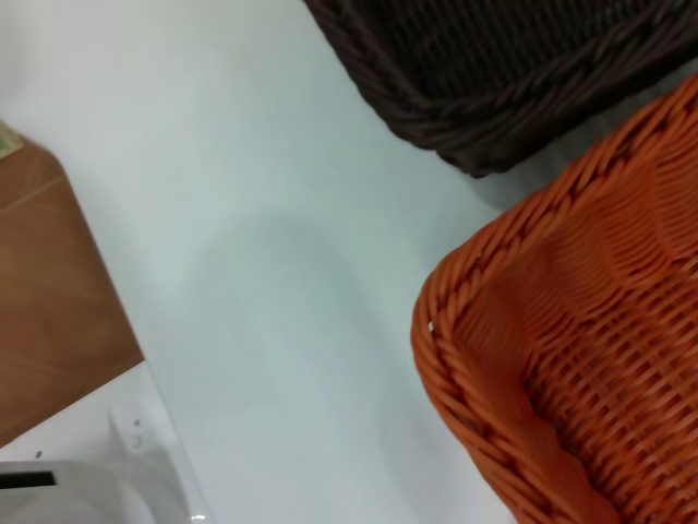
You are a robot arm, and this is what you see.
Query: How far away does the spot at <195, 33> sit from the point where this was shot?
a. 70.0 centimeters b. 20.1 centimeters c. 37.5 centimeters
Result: c
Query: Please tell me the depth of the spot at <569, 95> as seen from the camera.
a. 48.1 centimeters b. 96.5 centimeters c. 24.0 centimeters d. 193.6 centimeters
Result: c
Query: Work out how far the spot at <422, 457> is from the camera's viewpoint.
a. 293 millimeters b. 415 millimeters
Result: a
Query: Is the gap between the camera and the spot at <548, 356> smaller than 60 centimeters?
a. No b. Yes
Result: b
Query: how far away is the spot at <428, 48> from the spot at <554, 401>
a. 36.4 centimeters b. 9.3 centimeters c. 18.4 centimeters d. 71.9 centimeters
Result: c
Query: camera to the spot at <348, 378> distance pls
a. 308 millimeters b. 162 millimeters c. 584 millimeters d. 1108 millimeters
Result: a
